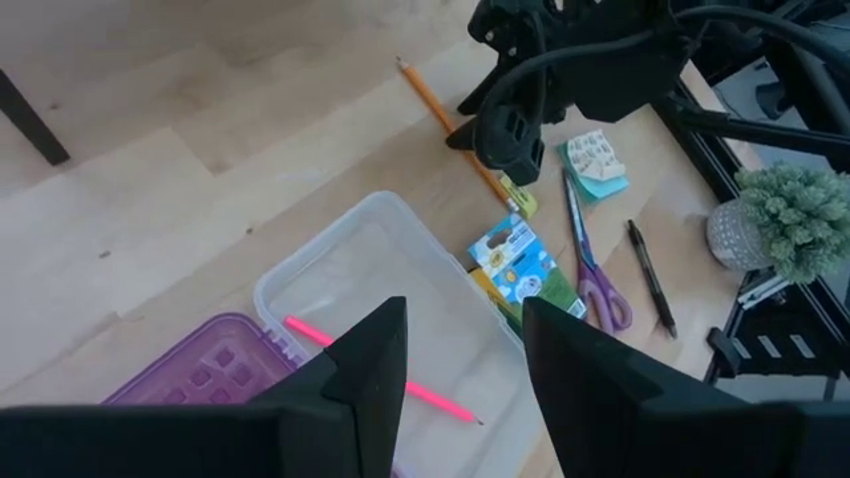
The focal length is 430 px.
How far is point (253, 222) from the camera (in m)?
0.305
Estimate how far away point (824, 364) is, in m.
0.642
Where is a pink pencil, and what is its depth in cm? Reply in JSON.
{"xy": [308, 331], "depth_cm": 29.4}
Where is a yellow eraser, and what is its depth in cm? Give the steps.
Pixel: (526, 203)
Endpoints: (499, 177), (535, 213)
Size in pixels = √((535 - 499)² + (213 - 177)²) = 51 px
Actual size ≈ 5.1 cm
Distance = focal length × actual size / size in pixels = 430 × 5.1 / 51 = 43.0 cm
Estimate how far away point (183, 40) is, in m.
0.318
